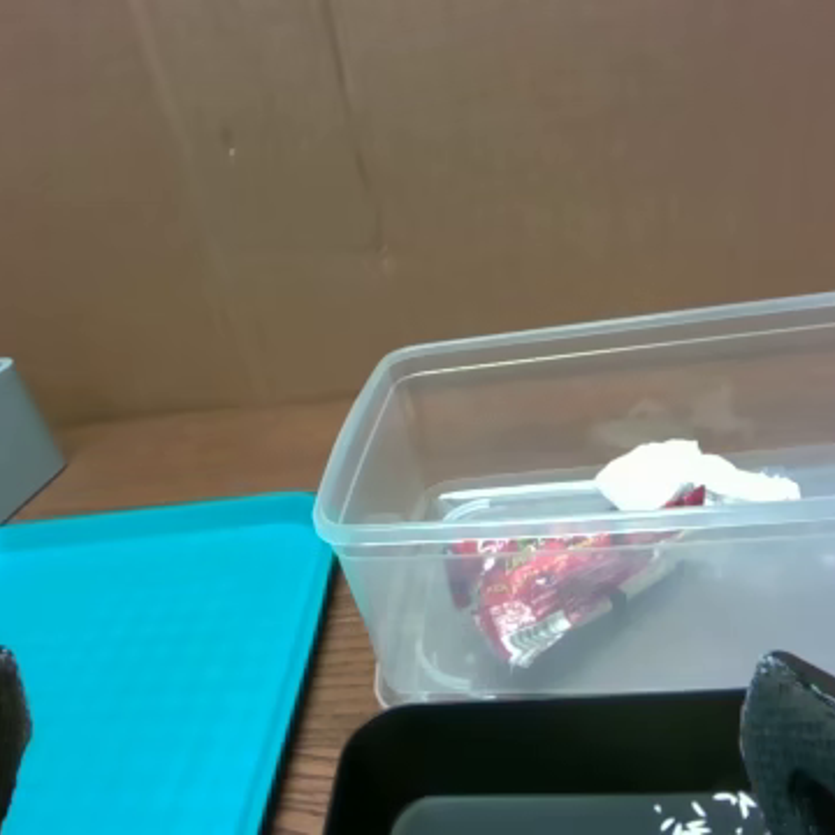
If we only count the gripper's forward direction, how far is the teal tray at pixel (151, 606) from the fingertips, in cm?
28.3 cm
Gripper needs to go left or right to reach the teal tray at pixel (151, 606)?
left
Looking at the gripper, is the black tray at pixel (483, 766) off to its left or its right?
right
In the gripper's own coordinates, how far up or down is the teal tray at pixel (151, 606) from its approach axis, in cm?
21.5 cm down
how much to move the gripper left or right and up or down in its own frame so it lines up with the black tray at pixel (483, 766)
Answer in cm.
3.8 cm right; 16.9 cm down
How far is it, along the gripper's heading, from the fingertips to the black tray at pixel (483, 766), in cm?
13.2 cm
